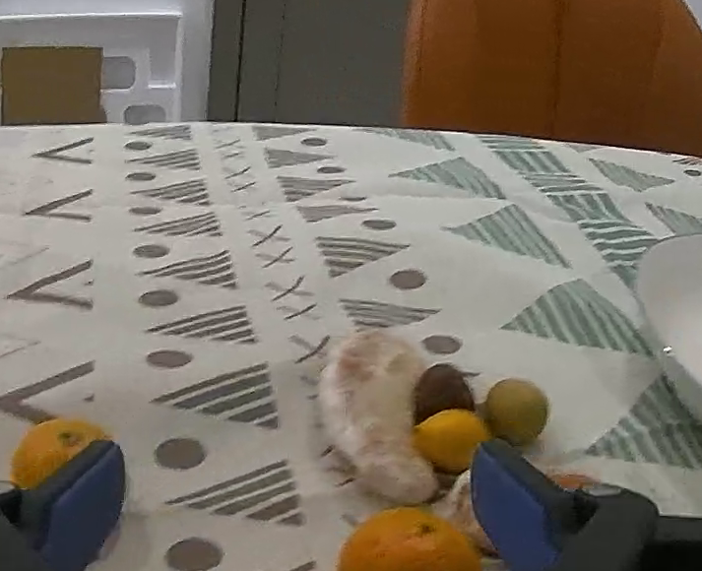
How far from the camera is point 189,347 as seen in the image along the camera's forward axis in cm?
30.9

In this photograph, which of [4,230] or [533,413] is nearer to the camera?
[533,413]

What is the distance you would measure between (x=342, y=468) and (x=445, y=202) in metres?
0.24

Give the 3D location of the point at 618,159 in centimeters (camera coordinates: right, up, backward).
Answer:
(23.1, 10.7, -59.4)

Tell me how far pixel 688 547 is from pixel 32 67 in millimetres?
1732

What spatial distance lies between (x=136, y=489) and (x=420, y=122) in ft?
1.84

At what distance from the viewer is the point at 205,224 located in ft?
1.33

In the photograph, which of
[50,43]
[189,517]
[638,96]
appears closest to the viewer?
[189,517]

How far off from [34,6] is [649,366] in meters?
1.62

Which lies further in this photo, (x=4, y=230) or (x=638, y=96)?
(x=638, y=96)

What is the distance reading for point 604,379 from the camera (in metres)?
0.33

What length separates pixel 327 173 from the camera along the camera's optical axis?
1.591 ft

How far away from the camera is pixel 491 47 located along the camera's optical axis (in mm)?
787

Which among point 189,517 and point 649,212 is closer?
point 189,517

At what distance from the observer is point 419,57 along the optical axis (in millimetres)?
717

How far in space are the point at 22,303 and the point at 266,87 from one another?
1.51 metres

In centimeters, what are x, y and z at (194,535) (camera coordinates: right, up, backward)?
(-5.2, -8.5, -23.4)

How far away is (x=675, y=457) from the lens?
0.958 feet

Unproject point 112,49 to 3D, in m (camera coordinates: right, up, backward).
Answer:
(-0.552, 0.553, -1.589)

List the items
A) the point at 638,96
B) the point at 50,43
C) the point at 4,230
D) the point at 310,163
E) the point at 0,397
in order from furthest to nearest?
1. the point at 50,43
2. the point at 638,96
3. the point at 310,163
4. the point at 4,230
5. the point at 0,397

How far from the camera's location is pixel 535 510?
0.11 meters

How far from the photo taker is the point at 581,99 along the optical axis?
875 millimetres

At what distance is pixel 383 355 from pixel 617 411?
112mm
